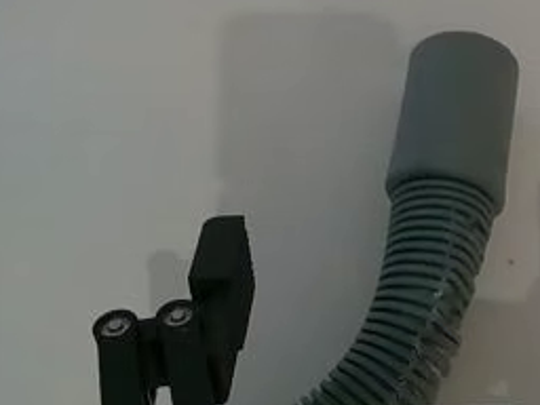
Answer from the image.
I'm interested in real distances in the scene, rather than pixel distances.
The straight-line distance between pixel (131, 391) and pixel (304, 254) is 3 in.
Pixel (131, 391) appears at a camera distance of 6 in.
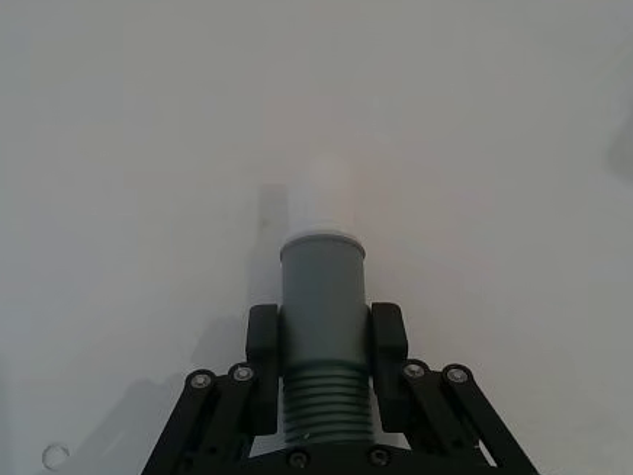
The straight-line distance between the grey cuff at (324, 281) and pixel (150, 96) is 4 in.
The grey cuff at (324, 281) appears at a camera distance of 6 in.
